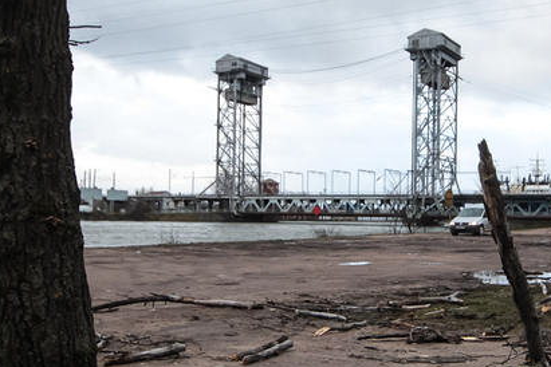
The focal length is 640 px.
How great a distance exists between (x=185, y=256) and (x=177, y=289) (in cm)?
769

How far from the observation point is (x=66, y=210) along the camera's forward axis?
3116 millimetres

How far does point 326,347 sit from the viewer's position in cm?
563

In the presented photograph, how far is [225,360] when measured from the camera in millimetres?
5095

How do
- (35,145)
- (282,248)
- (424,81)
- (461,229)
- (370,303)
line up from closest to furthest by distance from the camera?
1. (35,145)
2. (370,303)
3. (282,248)
4. (461,229)
5. (424,81)

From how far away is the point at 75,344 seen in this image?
3.11 m

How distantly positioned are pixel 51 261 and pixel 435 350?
362 centimetres

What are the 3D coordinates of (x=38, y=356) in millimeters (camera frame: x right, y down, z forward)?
(-1065, 798, 3029)

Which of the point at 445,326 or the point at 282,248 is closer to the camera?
the point at 445,326

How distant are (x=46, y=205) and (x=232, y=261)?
13176 millimetres

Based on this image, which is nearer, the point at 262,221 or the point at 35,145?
the point at 35,145

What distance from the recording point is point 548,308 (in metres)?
7.18

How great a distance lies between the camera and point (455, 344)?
18.7 feet

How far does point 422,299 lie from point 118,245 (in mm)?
16459

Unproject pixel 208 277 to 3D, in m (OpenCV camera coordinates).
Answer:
(-1.21, 1.79, 12.14)

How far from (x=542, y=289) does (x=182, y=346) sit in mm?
5790

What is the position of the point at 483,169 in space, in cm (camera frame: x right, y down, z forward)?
(98, -6, 291)

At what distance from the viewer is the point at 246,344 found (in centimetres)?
578

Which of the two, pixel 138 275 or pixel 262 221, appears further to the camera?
pixel 262 221

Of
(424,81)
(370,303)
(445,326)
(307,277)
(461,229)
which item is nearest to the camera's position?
(445,326)

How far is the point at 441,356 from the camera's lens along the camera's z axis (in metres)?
5.14

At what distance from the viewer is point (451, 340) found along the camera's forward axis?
230 inches

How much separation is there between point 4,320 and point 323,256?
1560 centimetres
